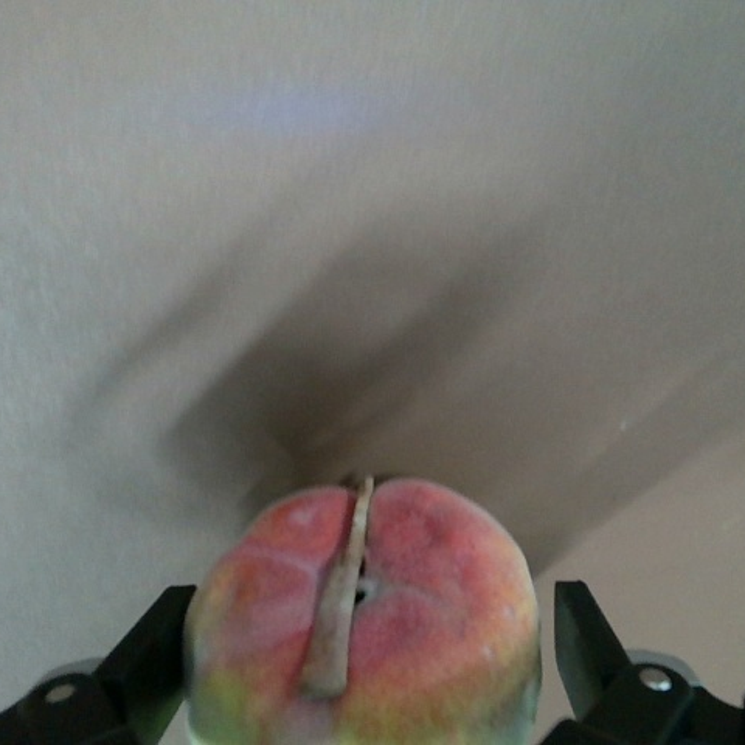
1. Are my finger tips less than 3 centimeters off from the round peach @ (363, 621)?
no
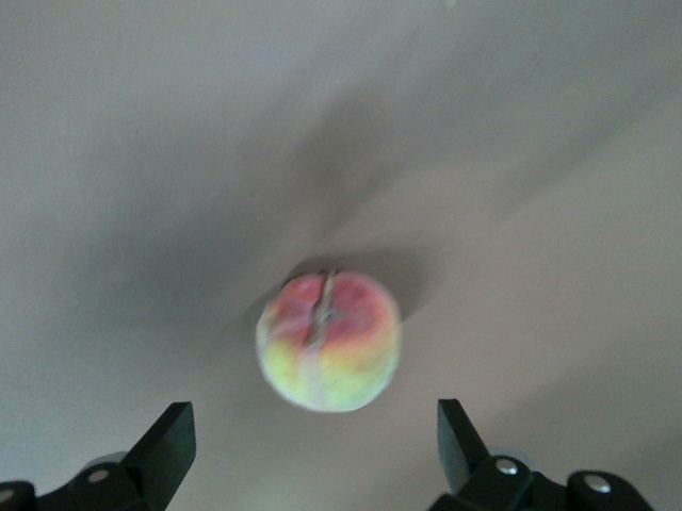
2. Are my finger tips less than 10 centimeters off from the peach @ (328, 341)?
yes
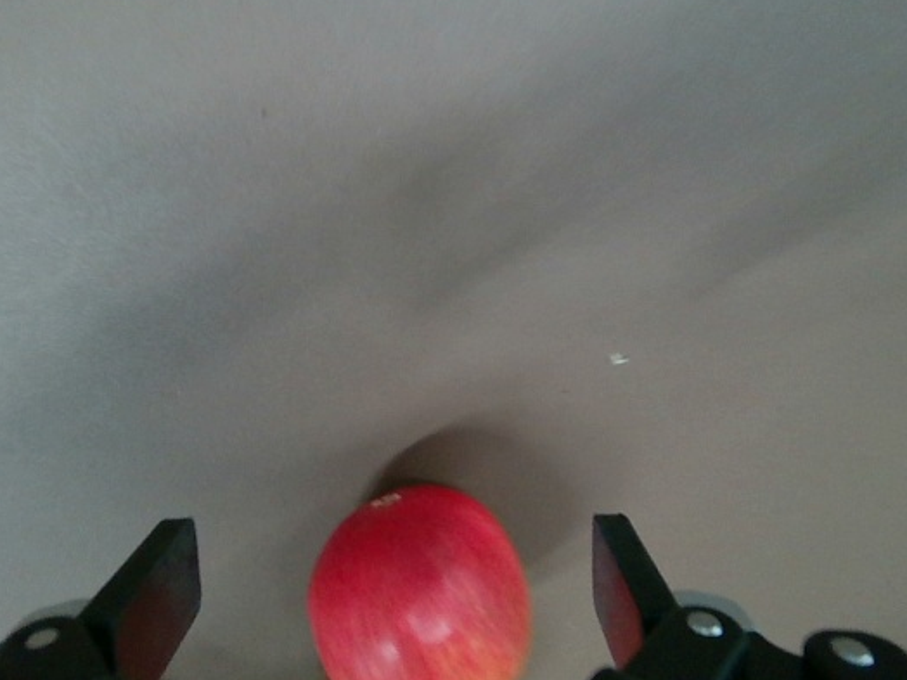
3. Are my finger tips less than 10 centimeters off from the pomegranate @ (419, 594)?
yes
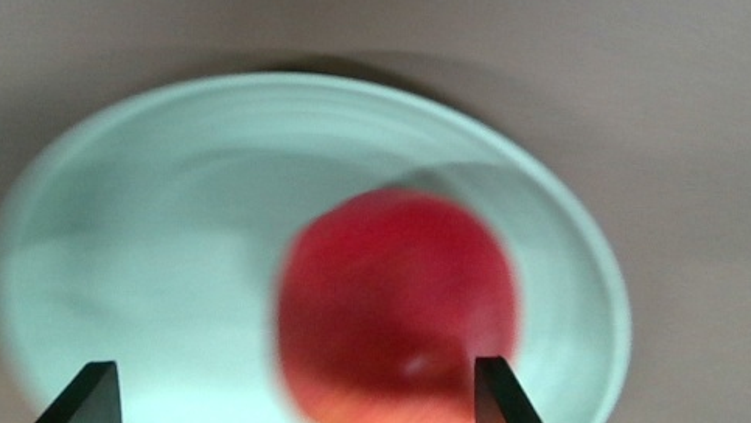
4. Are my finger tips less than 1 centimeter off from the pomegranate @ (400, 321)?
no
